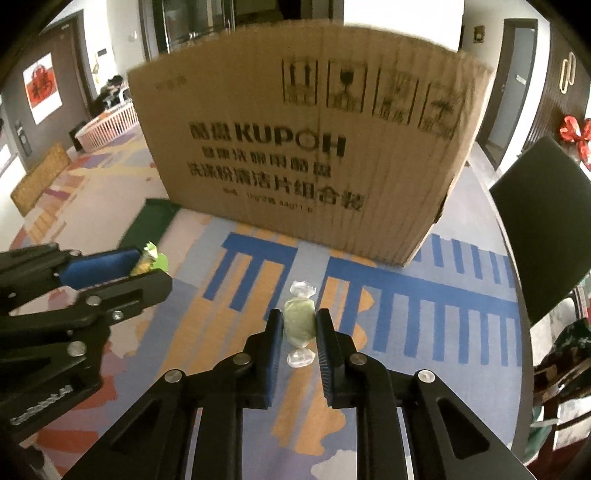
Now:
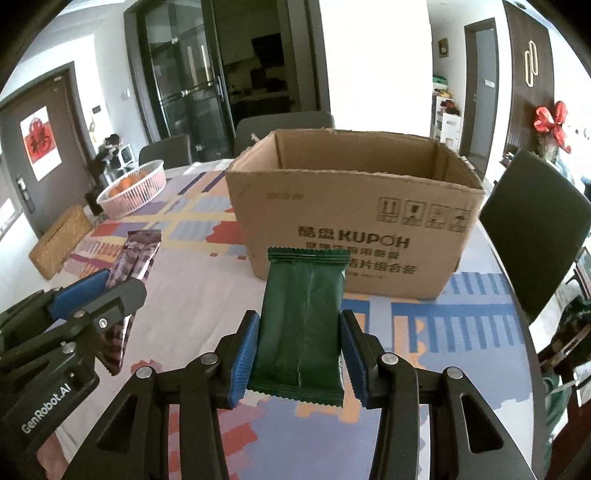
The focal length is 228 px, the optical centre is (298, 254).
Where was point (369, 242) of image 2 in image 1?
[279, 142]
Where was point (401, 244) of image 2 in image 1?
[331, 149]
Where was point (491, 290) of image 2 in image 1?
[490, 275]
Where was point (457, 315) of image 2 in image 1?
[432, 299]
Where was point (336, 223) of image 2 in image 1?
[229, 113]
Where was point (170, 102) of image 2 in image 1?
[179, 44]
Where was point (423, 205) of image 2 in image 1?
[361, 70]
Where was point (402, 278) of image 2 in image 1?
[344, 217]
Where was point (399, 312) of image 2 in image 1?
[338, 274]
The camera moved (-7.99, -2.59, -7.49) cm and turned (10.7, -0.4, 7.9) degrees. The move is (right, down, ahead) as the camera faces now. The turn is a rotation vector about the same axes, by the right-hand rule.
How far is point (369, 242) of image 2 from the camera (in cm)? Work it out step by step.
In image 1: (279, 142)
Lens distortion: too large to triangulate
Estimated depth ≈ 19.7 cm
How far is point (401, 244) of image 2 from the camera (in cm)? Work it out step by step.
In image 1: (331, 149)
Lens distortion: too large to triangulate
Estimated depth ≈ 18.9 cm
